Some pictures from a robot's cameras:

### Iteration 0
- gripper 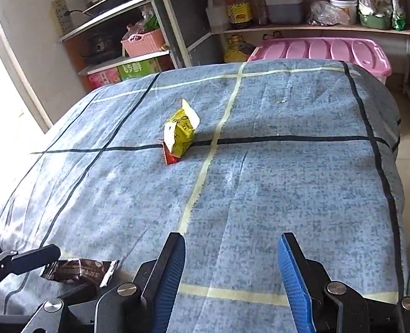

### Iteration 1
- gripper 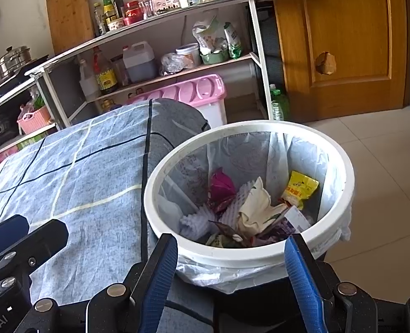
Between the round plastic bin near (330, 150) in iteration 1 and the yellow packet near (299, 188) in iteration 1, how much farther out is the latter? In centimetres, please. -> 6.0 cm
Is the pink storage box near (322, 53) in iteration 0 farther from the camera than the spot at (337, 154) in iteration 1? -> yes
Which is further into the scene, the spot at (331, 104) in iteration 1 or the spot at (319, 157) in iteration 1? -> the spot at (331, 104) in iteration 1
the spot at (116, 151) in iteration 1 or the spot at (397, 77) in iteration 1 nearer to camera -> the spot at (116, 151) in iteration 1
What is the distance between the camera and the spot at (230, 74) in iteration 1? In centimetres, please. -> 142.6 cm
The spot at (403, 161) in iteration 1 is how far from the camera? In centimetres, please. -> 88.2 cm
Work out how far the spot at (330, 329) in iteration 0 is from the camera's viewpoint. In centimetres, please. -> 5.8 cm
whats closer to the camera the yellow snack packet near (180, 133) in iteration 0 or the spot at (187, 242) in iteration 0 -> the spot at (187, 242) in iteration 0
